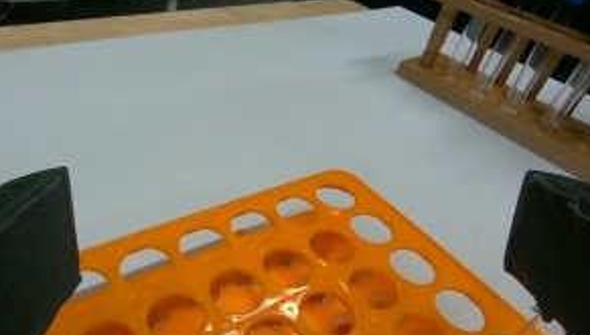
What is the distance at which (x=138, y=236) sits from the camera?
15.6 cm

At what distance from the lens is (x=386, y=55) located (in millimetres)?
480

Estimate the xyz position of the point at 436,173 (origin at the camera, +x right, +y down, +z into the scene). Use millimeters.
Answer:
(99, 4, 322)

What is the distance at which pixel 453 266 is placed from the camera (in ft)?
0.588

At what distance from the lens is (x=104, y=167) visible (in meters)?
0.253

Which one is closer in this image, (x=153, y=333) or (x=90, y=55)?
(x=153, y=333)

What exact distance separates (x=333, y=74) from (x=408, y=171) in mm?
143

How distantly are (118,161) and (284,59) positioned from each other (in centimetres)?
21.3

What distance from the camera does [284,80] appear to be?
1.275ft

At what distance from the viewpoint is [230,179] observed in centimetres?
26.9

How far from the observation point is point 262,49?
0.432m

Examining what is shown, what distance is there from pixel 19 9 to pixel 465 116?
2.004m

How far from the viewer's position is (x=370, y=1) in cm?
135.0

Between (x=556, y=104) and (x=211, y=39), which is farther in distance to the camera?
(x=211, y=39)

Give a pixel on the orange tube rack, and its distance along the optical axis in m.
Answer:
(307, 301), 0.156 m

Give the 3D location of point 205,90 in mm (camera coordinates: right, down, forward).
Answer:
(-72, -62, 348)

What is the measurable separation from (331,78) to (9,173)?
10.95 inches

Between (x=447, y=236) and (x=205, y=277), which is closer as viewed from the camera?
(x=205, y=277)

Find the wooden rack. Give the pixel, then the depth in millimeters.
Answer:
(530, 116), 393 millimeters
